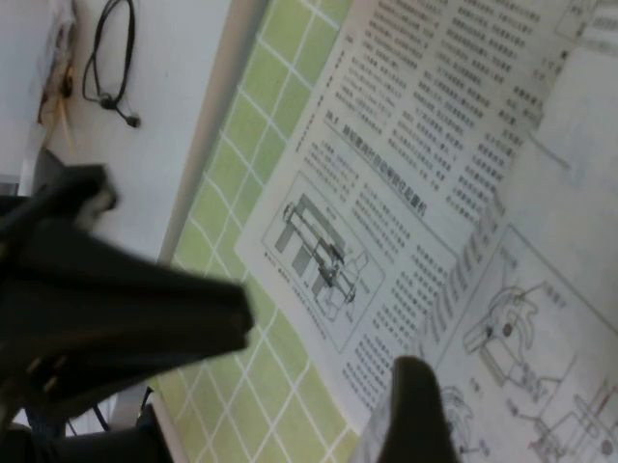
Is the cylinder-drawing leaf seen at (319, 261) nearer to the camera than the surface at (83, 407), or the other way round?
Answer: surface at (83, 407)
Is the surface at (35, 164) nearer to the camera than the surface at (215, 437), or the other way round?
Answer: surface at (215, 437)
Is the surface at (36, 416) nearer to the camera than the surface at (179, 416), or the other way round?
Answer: surface at (36, 416)
